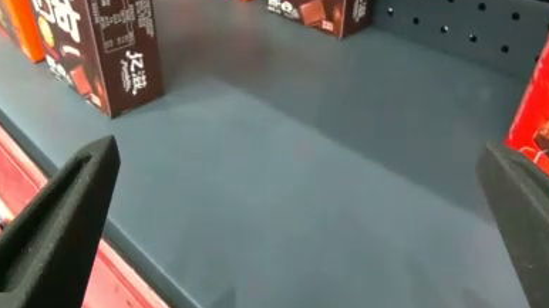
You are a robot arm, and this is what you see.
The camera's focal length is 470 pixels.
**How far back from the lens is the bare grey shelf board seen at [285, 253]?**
212 mm.

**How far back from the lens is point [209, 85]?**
332 mm.

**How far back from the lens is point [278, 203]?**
238 mm.

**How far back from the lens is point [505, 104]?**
314 mm.

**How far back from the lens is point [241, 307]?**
191 mm.

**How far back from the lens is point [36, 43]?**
369 mm.

